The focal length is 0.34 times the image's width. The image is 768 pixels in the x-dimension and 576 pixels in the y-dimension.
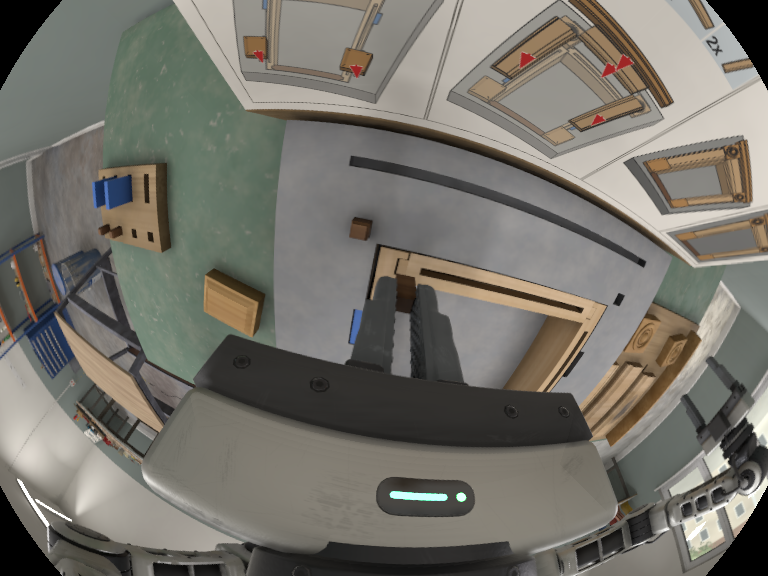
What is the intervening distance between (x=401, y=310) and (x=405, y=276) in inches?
1.05

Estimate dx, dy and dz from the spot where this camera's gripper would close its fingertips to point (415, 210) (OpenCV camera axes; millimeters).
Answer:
(9, -55, 13)

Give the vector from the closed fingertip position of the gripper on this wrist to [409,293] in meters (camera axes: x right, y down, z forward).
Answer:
(0.003, -0.001, -0.009)

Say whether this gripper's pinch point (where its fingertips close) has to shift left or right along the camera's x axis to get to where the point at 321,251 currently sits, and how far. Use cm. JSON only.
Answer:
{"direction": "left", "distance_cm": 5.7}

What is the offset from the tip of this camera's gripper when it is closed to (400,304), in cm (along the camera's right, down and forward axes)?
(-0.2, 0.5, -1.0)

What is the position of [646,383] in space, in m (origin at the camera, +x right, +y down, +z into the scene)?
(0.509, 0.185, 0.294)

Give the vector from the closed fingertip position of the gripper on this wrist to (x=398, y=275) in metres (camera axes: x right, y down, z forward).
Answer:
(-0.002, -0.012, 0.009)

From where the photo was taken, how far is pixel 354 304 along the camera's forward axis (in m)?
0.203

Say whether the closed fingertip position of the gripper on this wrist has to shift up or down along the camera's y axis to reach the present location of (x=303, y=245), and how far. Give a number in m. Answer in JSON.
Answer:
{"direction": "up", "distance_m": 0.035}

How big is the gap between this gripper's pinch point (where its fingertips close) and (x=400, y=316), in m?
0.123

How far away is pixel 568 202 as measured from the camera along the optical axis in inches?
5.89

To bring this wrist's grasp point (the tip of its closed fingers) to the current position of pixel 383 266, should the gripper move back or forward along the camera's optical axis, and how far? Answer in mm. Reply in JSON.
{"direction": "forward", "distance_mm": 34}

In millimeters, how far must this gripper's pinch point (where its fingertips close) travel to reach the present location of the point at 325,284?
72

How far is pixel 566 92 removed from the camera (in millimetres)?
64

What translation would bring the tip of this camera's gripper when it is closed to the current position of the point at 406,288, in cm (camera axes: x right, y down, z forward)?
(0.1, -0.4, -0.5)

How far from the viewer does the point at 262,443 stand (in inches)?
1.56

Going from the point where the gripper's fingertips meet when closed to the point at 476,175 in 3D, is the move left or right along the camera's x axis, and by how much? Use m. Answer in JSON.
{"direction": "right", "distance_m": 0.048}

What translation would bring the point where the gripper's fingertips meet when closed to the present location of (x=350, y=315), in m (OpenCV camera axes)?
(-0.039, 0.018, 0.056)
